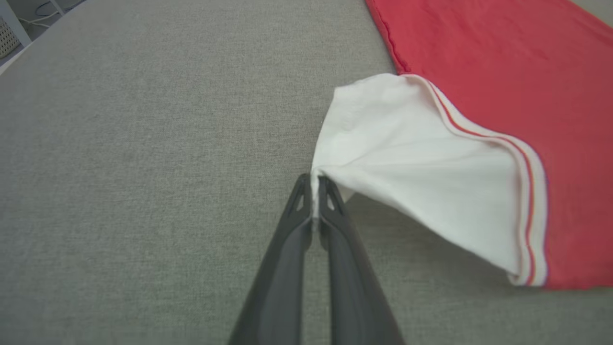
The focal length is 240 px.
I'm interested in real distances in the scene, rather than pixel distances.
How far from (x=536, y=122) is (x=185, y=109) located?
0.27 metres

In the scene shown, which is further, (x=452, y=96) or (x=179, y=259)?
(x=452, y=96)

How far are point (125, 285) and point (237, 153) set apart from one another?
0.10 m

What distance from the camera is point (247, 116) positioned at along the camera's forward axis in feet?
0.57

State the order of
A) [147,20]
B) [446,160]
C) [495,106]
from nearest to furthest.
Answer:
1. [446,160]
2. [495,106]
3. [147,20]

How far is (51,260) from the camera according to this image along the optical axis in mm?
127

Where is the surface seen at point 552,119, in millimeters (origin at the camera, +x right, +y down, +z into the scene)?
(189, -35, 170)

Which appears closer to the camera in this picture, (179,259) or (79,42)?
(179,259)

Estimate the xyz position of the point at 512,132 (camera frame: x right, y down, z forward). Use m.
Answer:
(0.151, -0.024, 0.165)

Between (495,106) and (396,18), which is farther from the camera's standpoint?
(396,18)

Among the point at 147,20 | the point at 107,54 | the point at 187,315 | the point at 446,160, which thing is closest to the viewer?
the point at 187,315

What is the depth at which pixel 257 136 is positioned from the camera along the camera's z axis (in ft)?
0.54

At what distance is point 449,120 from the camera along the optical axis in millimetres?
161

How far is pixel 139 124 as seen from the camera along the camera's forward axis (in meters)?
0.17

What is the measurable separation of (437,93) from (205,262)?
19.1cm

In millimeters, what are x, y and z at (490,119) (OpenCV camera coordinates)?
(139, -34, 172)

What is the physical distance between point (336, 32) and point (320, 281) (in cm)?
22.1

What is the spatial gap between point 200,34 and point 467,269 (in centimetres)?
28.9

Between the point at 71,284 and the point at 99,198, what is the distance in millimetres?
50

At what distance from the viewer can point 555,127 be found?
0.546 feet

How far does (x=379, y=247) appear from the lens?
0.14 metres

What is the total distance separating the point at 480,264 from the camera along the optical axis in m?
0.13

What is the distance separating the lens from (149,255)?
13.0 cm
